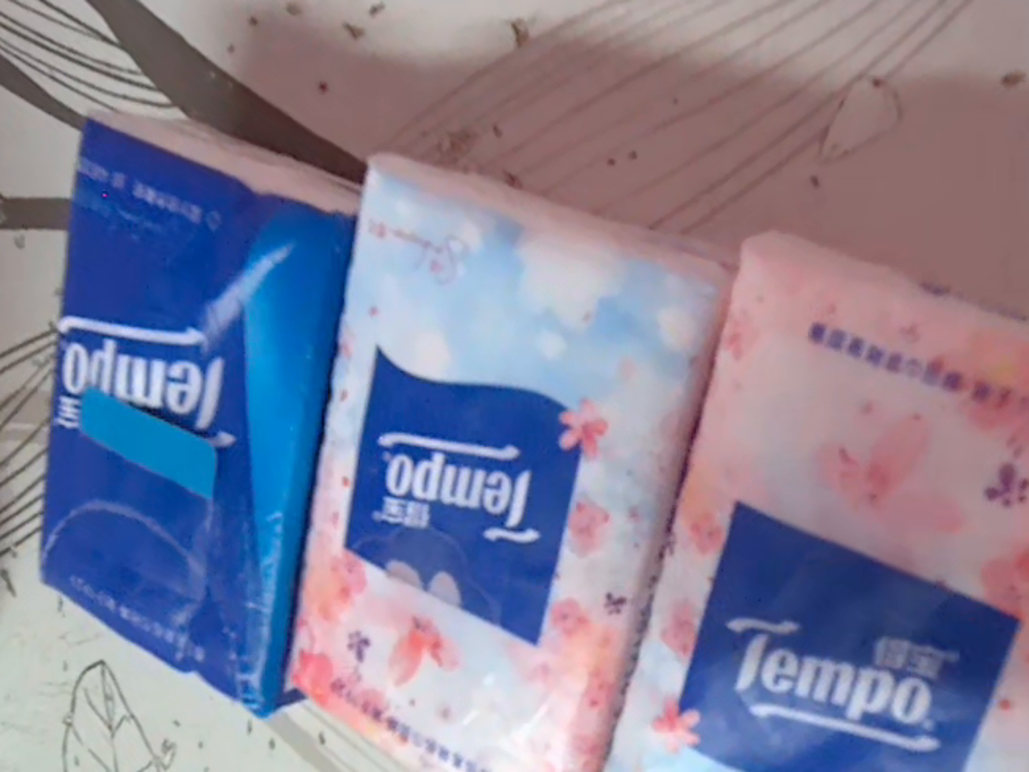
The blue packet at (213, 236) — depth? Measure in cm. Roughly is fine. 15
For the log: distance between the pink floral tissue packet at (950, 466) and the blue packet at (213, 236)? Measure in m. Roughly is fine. 0.10
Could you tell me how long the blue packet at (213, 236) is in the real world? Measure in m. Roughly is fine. 0.07
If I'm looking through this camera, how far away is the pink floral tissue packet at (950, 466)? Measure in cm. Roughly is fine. 11
